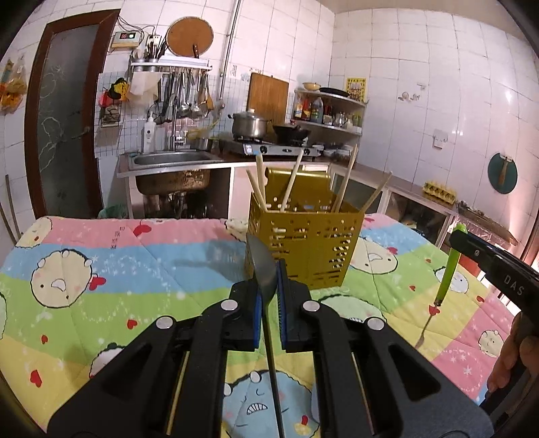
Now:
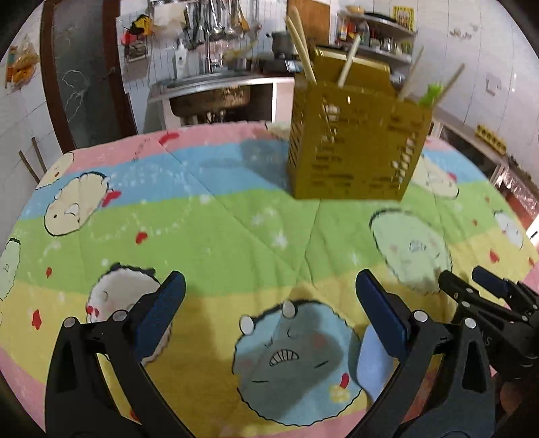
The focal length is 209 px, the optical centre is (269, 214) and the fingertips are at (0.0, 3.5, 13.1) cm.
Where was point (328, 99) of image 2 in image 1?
[276, 223]
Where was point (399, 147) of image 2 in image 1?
[335, 248]
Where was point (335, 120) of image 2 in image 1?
[281, 238]
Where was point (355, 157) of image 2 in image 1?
[299, 261]
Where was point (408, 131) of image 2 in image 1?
[342, 235]
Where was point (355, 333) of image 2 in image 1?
[306, 389]
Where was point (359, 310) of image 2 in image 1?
[307, 373]
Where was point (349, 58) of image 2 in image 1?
[293, 173]
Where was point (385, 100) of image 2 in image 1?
[321, 216]
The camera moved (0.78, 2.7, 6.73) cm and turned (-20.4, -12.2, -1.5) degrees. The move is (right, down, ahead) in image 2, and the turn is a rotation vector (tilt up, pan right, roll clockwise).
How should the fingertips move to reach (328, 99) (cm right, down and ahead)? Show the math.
Same point in image 1: (276, 223)
Lens distortion: too large to triangulate
Depth ~ 15.6 cm
Right of the camera ~ 5.2 cm
Down from the camera ~ -10.0 cm
Offset = (right, down, depth) - fingertips = (5.2, -10.0, 15.6) - (0.0, 3.5, 13.1) = (5.2, -13.5, 2.5) cm
Would closing now pinch that exact spot? no
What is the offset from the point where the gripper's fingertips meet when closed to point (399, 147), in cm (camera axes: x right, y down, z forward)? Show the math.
Same point in image 1: (335, 248)
Lens distortion: too large to triangulate
Depth ~ 18.8 cm
Right of the camera ~ 14.3 cm
Down from the camera ~ -7.4 cm
Offset = (right, down, depth) - fingertips = (14.3, -7.4, 18.8) - (0.0, 3.5, 13.1) = (14.3, -10.9, 5.7) cm
Would closing now pinch that exact spot? no
